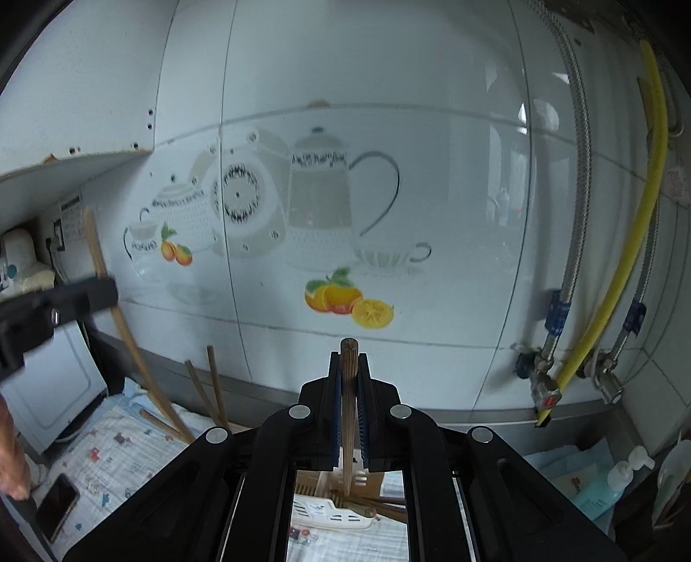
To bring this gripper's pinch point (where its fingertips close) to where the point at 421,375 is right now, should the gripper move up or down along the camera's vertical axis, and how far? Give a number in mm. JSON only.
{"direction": "down", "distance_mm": 65}

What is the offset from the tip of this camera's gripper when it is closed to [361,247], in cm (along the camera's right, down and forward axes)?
(1.6, -8.3, 13.6)

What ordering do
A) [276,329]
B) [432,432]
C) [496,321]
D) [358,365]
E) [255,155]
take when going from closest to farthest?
[432,432] → [358,365] → [255,155] → [496,321] → [276,329]

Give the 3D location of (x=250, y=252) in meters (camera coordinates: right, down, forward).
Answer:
(-0.109, -0.048, 0.291)

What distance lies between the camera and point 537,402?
22.1 cm

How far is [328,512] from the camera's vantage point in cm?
22.1

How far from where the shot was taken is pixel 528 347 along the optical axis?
269 mm

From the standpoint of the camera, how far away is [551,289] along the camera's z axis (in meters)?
0.24

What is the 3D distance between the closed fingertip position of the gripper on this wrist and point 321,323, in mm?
183

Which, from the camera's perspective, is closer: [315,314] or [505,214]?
[505,214]

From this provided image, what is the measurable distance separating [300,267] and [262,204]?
3.22 inches

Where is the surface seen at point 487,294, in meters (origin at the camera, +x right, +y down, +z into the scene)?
(0.154, 0.000, 0.257)

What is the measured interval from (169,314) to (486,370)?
1.555ft

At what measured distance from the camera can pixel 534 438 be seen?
29.7 centimetres

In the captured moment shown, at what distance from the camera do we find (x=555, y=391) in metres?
0.21

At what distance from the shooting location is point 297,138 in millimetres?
231

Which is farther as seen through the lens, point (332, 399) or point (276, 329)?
point (276, 329)

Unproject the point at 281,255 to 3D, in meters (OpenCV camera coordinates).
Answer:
(-0.070, -0.042, 0.286)

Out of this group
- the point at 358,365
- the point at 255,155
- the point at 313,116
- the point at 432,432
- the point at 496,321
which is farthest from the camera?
the point at 496,321

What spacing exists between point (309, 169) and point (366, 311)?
0.16 m

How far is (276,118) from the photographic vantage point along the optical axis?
8.85 inches

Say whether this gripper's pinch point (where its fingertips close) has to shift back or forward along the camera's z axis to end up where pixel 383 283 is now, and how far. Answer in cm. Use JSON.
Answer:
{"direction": "forward", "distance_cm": 14.7}

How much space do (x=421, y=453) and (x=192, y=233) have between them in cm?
34.2

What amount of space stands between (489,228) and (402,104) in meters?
0.15

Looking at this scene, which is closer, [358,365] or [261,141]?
[358,365]

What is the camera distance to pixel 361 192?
0.24 meters

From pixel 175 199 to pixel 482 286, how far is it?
38.5cm
